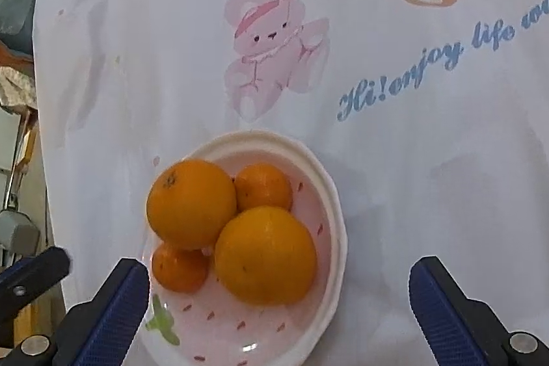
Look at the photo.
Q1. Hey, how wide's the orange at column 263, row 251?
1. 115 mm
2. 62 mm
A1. 2. 62 mm

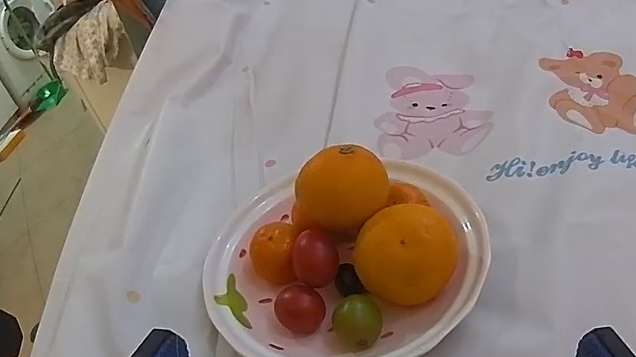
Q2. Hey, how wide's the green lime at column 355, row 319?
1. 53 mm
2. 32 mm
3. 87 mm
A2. 2. 32 mm

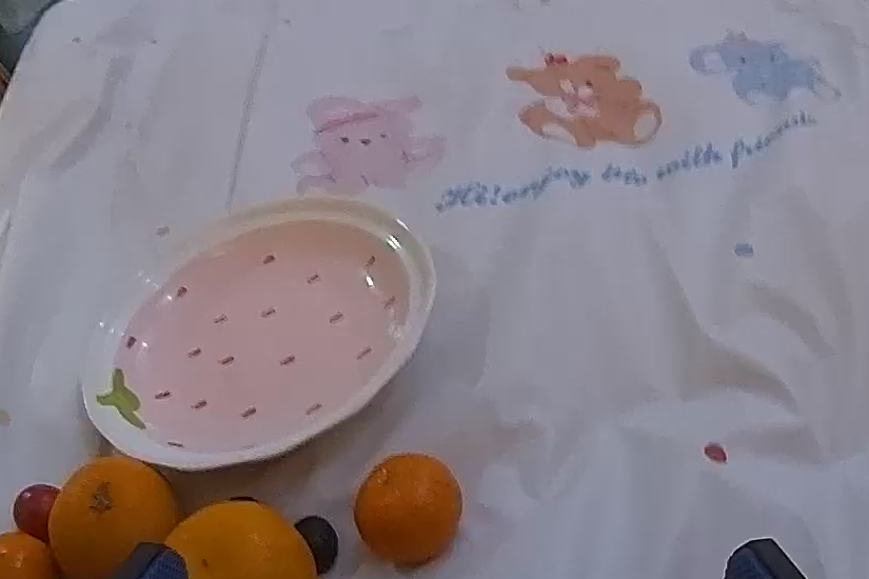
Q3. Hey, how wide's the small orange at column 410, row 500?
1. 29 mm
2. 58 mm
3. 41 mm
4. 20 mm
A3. 3. 41 mm

